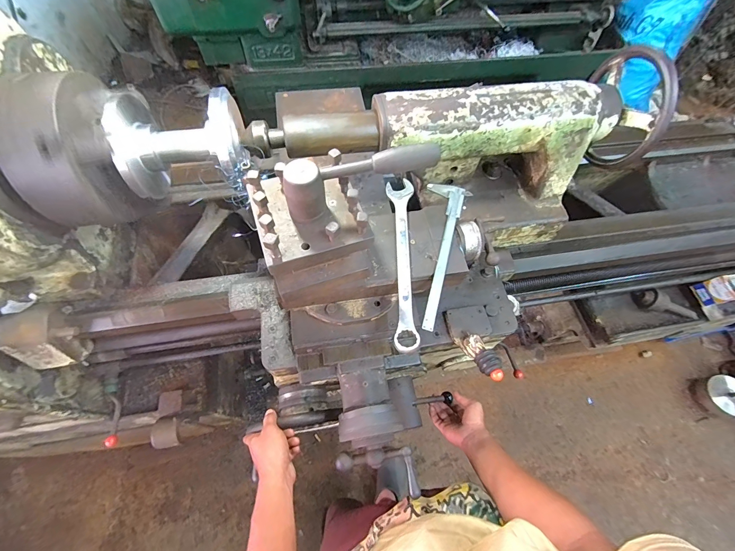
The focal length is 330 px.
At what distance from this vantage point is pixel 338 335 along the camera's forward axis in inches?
22.07

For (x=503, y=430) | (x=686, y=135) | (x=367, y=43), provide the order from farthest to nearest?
1. (x=367, y=43)
2. (x=503, y=430)
3. (x=686, y=135)

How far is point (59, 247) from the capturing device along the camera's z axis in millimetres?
574

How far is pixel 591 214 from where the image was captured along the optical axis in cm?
97.4

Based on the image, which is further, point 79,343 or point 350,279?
point 79,343

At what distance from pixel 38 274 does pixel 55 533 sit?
1151mm

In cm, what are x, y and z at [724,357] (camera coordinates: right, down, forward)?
(168.0, 38.5, 154.8)

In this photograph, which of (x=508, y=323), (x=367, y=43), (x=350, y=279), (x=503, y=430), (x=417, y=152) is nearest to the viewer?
(x=417, y=152)

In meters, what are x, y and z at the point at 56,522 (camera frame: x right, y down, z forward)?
(-1.110, 0.883, 1.175)

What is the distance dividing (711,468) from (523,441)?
0.749m

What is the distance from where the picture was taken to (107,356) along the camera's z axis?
0.788 meters

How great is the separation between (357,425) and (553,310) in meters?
1.156

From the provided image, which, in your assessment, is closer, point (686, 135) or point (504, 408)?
point (686, 135)

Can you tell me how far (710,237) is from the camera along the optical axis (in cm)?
84.3

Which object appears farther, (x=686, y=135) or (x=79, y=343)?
(x=686, y=135)

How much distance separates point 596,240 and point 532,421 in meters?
0.949

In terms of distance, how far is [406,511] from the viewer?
544mm

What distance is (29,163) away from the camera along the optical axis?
0.439m

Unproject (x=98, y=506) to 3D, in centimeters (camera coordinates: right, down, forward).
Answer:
(-100.8, 86.7, 123.3)

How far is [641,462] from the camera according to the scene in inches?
53.49

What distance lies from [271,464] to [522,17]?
98.97 inches

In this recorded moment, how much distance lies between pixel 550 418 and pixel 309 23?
222.2 cm

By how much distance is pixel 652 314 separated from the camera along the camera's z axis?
44.58 inches
